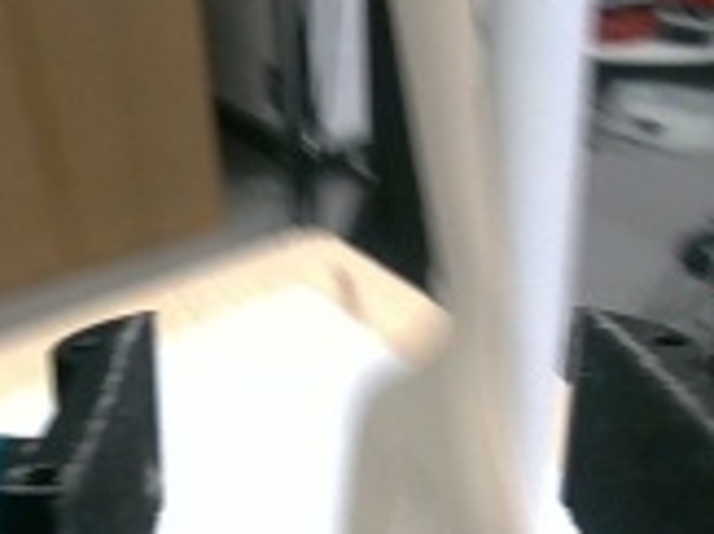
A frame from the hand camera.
Q: Out of the spot at [672, 155] and the spot at [321, 518], which is closer in?
A: The spot at [321, 518].
Q: Now find how far the spot at [405, 216] is from the spot at [273, 41]. No need to be exact.
A: Approx. 0.9 m.
Q: From the camera's point of view, is the spot at [273, 41] or the spot at [405, 216] farther away?
A: The spot at [273, 41].
Q: For this image, determine the depth of the spot at [260, 159]. No need to be exact.
A: Approx. 2.5 m.
Q: How far is the spot at [602, 133] from me, looking through this camera? No need to be exact.
A: Approx. 2.5 m.
